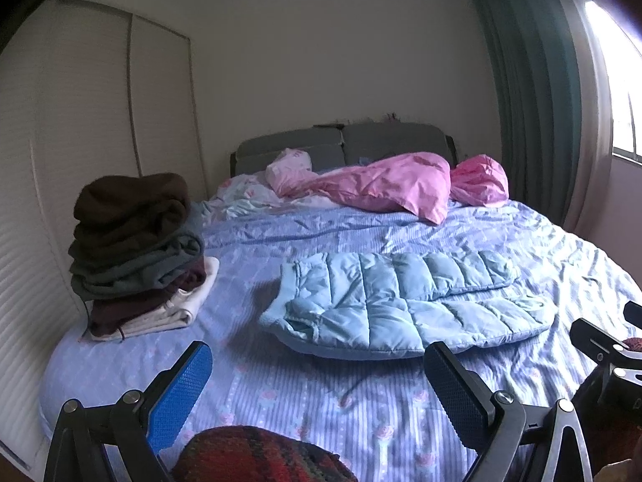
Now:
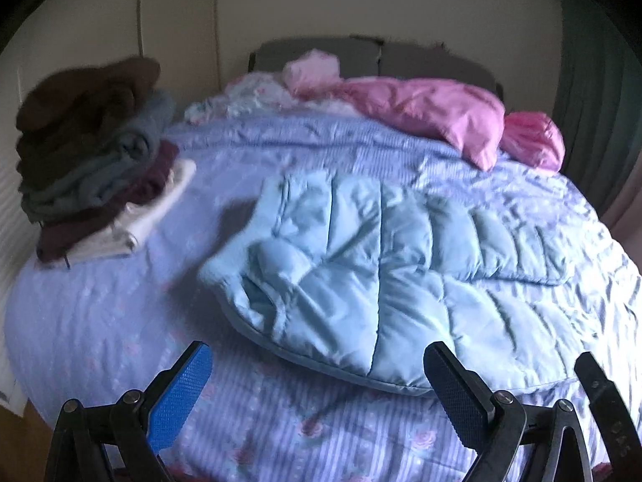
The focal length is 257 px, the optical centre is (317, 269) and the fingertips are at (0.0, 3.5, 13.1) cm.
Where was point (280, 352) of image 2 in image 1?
[318, 351]
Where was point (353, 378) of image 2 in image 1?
[362, 354]
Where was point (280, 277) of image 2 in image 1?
[310, 312]
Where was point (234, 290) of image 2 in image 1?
[285, 324]
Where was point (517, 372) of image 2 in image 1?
[466, 335]
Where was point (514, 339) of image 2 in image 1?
[461, 320]
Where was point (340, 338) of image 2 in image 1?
[350, 331]
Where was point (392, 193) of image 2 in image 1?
[368, 259]
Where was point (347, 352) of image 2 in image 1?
[355, 337]
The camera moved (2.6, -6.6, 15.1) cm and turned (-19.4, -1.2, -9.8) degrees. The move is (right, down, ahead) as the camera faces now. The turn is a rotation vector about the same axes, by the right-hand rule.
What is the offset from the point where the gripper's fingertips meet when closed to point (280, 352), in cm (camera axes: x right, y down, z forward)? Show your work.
In image 1: (318, 351)
Lens distortion: small
Without the rotation = (318, 351) rotated by (19.4, 1.2, 9.8) degrees = (317, 261)
Parallax in y = 261 - 352 = -91 px
Pixels from centre = 261 - 269 = -8 px
Depth = (focal length · move down - pixels from centre · move ahead) / parallax = (257 · (-6.6) - (-8) · 15.1) / (-91) = (-1696.2 - (-120.8)) / (-91) = -1575.4 / (-91) = 17.3 cm
Right of the camera ≈ -2.6 cm
Down from the camera ≈ 5.9 cm
From the fingertips = (right, down, depth) - fingertips = (-2.6, 5.9, 17.3) - (0.0, 3.5, 13.1) = (-2.6, 2.4, 4.2) cm
Would closing now pinch that exact spot? no
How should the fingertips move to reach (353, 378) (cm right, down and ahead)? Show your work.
In image 1: (362, 354)
Lens distortion: small
Without the rotation = (362, 354) rotated by (19.4, 1.2, 9.8) degrees = (358, 271)
Parallax in y = 271 - 378 = -107 px
Pixels from centre = 271 - 269 = 2 px
Depth = (focal length · move down - pixels from centre · move ahead) / parallax = (257 · (-6.6) - 2 · 15.1) / (-107) = (-1696.2 - 30.2) / (-107) = -1726.4 / (-107) = 16.1 cm
Right of the camera ≈ 2.4 cm
Down from the camera ≈ 7.4 cm
From the fingertips = (right, down, depth) - fingertips = (2.4, 7.4, 16.1) - (0.0, 3.5, 13.1) = (2.4, 3.9, 3.0) cm
Would closing now pinch that exact spot? no
